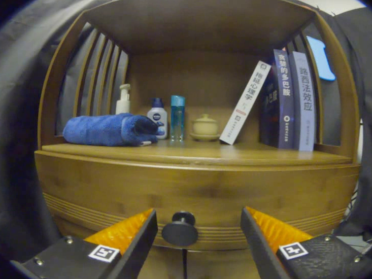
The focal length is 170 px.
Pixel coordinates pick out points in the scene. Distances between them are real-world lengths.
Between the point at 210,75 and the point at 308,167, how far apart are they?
464mm

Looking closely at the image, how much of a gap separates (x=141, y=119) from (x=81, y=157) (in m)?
0.139

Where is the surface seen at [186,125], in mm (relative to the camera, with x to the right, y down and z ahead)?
(-1, -52, 534)

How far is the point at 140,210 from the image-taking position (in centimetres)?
18.0

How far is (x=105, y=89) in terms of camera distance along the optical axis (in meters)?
0.423

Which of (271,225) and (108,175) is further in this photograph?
(108,175)

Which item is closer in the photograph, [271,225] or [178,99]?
[271,225]

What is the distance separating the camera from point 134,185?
0.587 ft

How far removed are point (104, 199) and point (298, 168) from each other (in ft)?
0.817

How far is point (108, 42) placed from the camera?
0.377m

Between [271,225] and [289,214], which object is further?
[289,214]

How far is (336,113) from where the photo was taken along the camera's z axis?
0.520 m

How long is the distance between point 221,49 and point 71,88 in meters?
0.639

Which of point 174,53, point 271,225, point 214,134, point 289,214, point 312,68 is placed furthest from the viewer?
point 174,53

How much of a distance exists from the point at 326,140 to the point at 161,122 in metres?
0.688

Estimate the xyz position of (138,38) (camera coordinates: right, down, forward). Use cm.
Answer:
(-15.8, -37.0, 41.9)

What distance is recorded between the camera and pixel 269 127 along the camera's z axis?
1.230 feet

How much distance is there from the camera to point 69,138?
26.8cm

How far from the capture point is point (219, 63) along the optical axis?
515mm

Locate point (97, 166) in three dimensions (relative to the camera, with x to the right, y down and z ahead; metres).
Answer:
(-0.110, 0.036, 0.183)

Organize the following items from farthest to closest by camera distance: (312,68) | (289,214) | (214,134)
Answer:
(214,134), (312,68), (289,214)

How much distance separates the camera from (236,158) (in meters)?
0.191

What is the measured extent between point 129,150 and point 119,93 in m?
0.352
